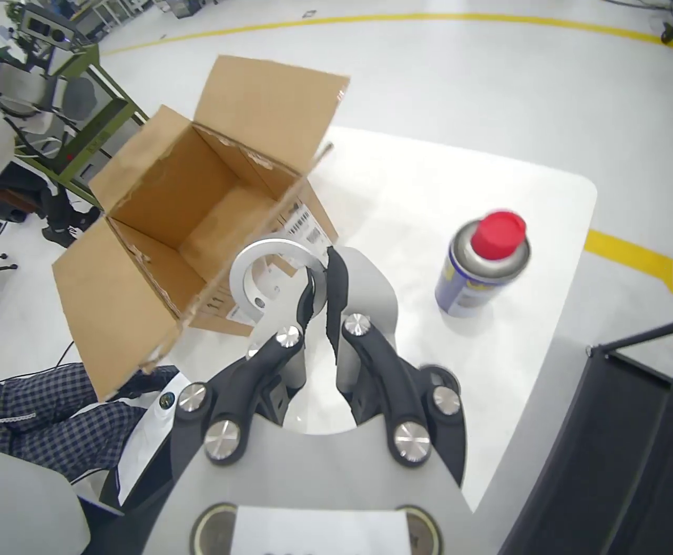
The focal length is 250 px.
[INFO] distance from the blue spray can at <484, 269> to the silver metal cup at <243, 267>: 19.3 centimeters.
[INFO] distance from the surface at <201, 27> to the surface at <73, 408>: 414.7 centimeters.
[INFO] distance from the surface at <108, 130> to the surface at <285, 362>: 192.1 centimeters.
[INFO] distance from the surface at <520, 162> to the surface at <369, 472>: 51.7 centimeters.
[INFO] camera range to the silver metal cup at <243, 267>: 12.4 centimeters.
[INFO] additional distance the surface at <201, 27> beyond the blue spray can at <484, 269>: 269.4 centimeters.
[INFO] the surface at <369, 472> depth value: 5.3 centimeters.
